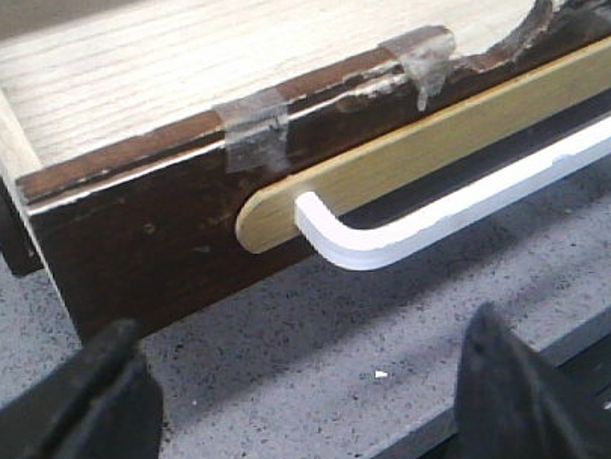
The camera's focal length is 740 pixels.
Operator: Kindly provide the distance between pixel (252,135) and pixel (175,435). Use millimetres.
Robot: 186
Operator: how far past pixel (326,184) is pixel (124,80), depth-wise
Use millimetres.
Robot: 89
Operator: Between pixel (308,14) and pixel (353,325), how far is it (millimetres)?
Robot: 156
Operator: Is it pixel (175,435) or pixel (560,435) that's farther from the camera?
Robot: pixel (175,435)
Operator: Distance of pixel (353,325) from camera < 500 mm?
Robot: Yes
Operator: From where this photo was taken, how far away is pixel (308,14) (millimetres)?
Robot: 352
